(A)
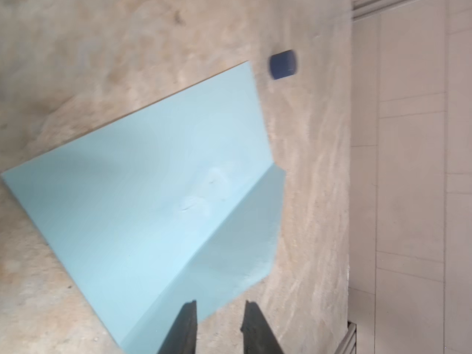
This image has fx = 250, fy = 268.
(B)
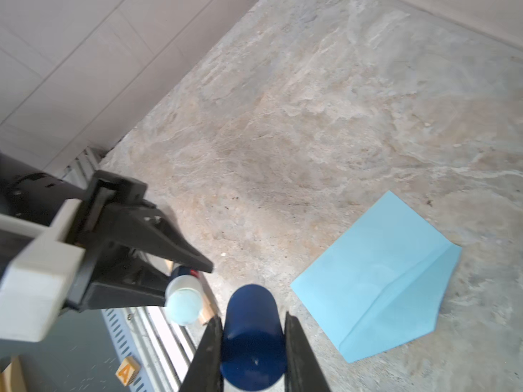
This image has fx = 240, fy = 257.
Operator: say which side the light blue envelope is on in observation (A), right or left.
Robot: left
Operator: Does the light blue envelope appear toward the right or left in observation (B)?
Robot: right
